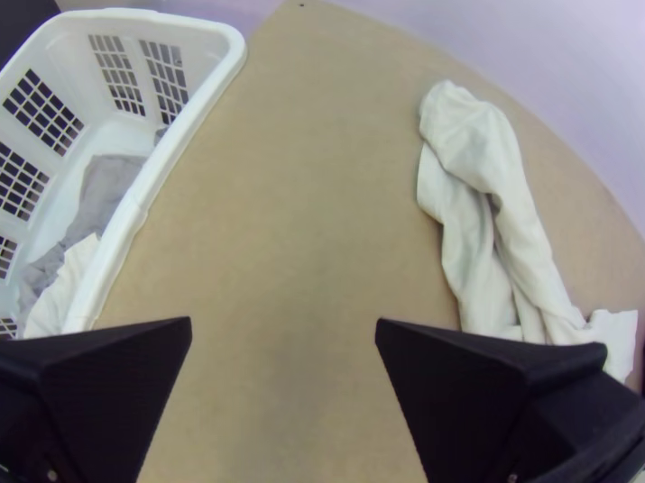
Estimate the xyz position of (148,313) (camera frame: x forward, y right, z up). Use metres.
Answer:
(0.215, -0.137, -0.057)

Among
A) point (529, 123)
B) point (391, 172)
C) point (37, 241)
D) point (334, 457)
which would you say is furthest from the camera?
point (37, 241)

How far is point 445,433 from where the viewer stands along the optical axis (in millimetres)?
66

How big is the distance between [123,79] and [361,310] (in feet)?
1.678

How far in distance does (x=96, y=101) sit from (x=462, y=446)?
0.677 meters

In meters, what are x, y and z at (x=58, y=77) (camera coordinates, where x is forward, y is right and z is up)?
(0.337, -0.447, 0.296)

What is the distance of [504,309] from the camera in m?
0.258

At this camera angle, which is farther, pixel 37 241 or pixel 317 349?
pixel 37 241

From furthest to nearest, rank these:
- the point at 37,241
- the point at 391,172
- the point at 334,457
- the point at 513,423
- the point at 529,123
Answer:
the point at 37,241 → the point at 529,123 → the point at 391,172 → the point at 334,457 → the point at 513,423

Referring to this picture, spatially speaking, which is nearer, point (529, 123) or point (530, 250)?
point (530, 250)

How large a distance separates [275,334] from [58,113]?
0.561m

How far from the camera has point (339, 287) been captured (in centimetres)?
24.7

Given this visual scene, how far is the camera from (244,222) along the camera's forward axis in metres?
0.246

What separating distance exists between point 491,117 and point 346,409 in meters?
0.303

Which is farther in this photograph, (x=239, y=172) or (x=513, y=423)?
(x=239, y=172)

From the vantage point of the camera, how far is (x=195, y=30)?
0.280 metres

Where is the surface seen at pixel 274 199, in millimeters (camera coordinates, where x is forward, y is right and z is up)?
(255, -39, 35)

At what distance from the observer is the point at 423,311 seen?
255mm

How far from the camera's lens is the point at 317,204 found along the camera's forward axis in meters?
0.260

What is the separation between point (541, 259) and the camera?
24.4cm

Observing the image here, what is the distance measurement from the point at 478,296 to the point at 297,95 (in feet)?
0.824

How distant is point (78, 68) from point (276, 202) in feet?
1.550

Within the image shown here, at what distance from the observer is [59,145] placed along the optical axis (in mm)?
418
